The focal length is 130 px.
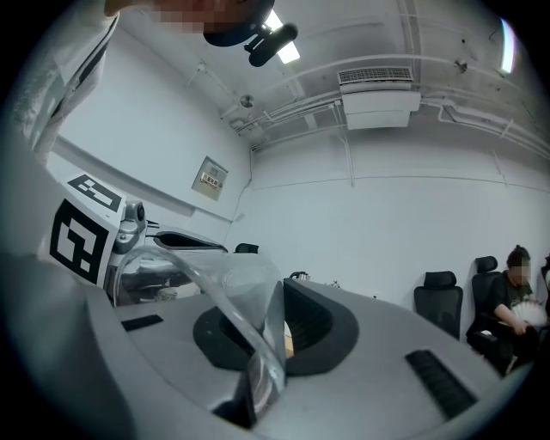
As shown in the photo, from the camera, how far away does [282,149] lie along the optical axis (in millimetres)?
2297

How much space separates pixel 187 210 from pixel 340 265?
2017 mm

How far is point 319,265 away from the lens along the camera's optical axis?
4.424ft

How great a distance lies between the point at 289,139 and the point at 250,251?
2.143 meters

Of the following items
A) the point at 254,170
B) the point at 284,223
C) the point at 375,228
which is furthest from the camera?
the point at 254,170

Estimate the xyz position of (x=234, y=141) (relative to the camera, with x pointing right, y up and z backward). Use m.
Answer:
(-0.769, 1.372, -2.087)

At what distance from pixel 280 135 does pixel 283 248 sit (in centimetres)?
207.5

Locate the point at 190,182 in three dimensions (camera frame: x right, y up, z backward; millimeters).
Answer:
(-1166, 469, -1533)

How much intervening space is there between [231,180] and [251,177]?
46.7 centimetres

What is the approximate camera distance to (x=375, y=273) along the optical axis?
1037 millimetres

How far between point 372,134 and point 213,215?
273.1 centimetres

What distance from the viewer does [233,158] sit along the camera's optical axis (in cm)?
209.9

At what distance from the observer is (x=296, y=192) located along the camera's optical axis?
1820mm

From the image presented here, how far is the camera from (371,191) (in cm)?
130.9

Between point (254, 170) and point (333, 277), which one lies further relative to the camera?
point (254, 170)

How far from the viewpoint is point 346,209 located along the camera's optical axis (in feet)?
4.585

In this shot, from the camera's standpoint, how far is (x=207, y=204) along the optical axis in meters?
1.767

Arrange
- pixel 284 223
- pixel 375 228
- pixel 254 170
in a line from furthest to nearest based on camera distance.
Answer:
pixel 254 170 > pixel 284 223 > pixel 375 228

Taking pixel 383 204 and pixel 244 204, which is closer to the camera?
pixel 383 204

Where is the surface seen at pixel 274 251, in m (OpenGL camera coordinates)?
(-0.030, -0.448, -1.677)

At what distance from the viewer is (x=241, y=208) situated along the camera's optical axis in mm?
2216

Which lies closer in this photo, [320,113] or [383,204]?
[383,204]

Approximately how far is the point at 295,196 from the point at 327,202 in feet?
1.547
